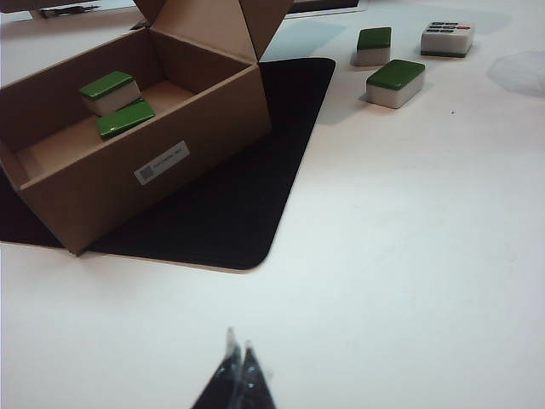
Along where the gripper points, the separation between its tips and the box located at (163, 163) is 0.187 meters.
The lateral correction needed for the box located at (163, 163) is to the left.
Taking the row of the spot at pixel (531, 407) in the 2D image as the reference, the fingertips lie above it.
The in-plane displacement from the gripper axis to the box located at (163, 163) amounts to 0.077 meters to the left and 0.039 meters down.
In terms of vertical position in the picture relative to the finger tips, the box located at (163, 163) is further up.
